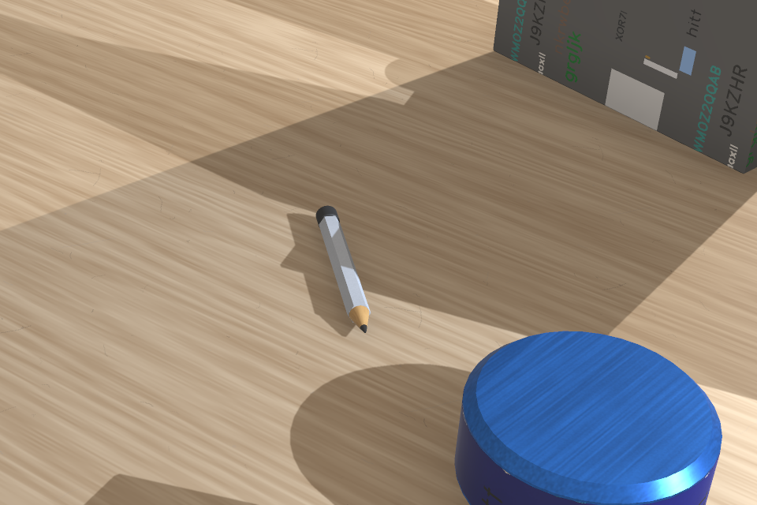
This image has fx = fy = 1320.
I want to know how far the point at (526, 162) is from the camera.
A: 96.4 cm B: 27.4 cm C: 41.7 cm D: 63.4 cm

D: 63.4 cm

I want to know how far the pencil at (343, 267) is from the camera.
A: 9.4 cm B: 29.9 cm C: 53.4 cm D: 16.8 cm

C: 53.4 cm

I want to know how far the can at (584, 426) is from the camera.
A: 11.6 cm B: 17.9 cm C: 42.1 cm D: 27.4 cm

C: 42.1 cm

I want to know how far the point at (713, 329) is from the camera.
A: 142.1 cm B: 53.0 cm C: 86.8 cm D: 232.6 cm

B: 53.0 cm

